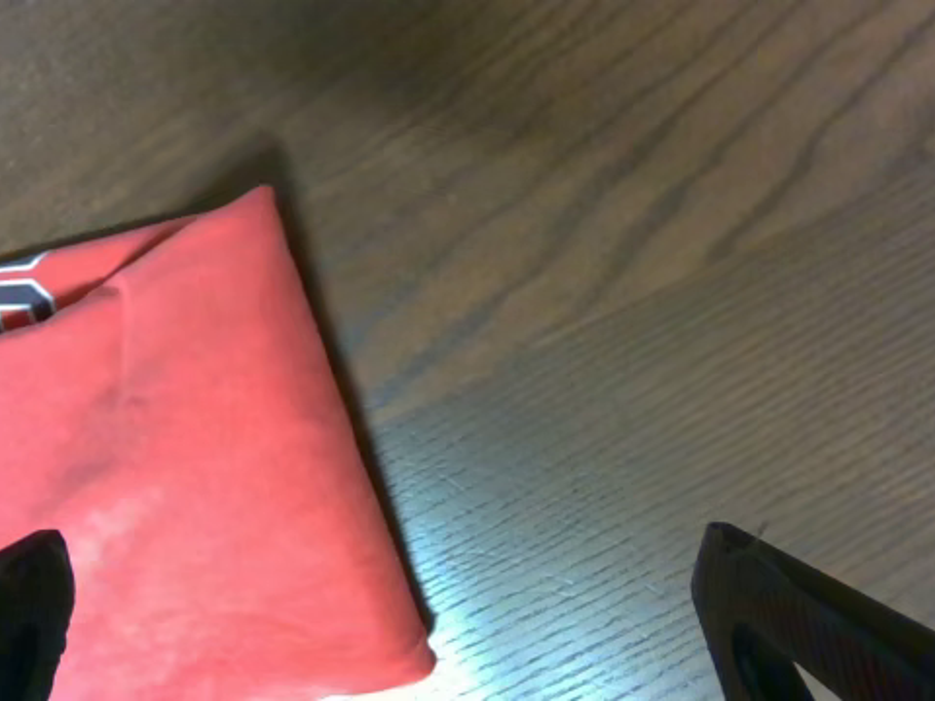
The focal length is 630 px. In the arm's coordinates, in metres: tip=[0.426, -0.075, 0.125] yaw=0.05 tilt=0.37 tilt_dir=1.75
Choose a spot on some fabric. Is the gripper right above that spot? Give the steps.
Fabric: at (82, 392)
Where the gripper would land: (398, 420)
Gap right in the picture ≈ -0.103 m
Gap up in the picture ≈ 0.012 m
Picture right, in the arm's axes = (cos(yaw), sin(yaw)) = (cos(0.05), sin(0.05)) = (0.999, 0.050)
Picture up, in the arm's axes = (-sin(yaw), cos(yaw)) = (-0.050, 0.999)
Move = gap right × picture right + gap up × picture up = -0.103 × (0.999, 0.050) + 0.012 × (-0.050, 0.999) = (-0.103, 0.007) m
Goal = tip + move = (0.426, -0.075) + (-0.103, 0.007) = (0.323, -0.068) m
Distance to move = √((-0.103)² + 0.007²) = 0.103 m
Lined up (within 0.02 m)? 0.103 ≥ 0.02, so no
